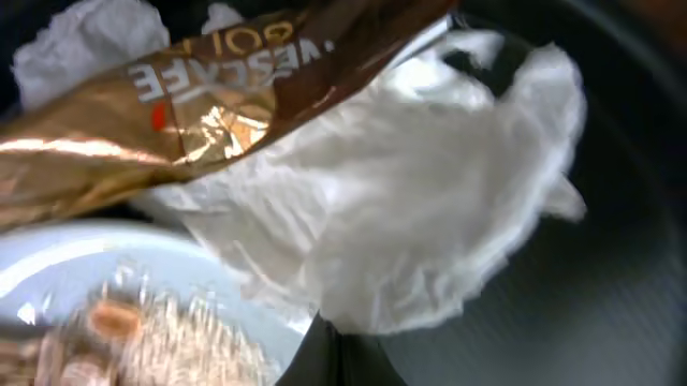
Depth estimate for the white paper at (429, 214), please. Roughly is fine. Answer in a sentence.
It's about 0.13 metres away.
dist the white paper at (429, 214) to the gold wrapper at (204, 103)? Roughly is fine. Answer in a sentence.
That's roughly 0.09 metres.
I need to know which of the gold wrapper at (204, 103) and the spot at pixel (571, 362) is farther from the camera. Answer in a sentence.
That's the spot at pixel (571, 362).
Estimate how far the spot at pixel (473, 100) lies from the spot at pixel (571, 362) in the physical scene. Roughly is fine. Answer in a sentence.
My estimate is 0.13 metres.
Distance of the spot at pixel (633, 113) from the lens? Roughly is fine. Tell me briefly.
About 0.14 metres from the camera.
i need the depth for the spot at pixel (473, 100)
Roughly is fine. Answer in a sentence.
The camera is 0.13 metres from the spot at pixel (473, 100).
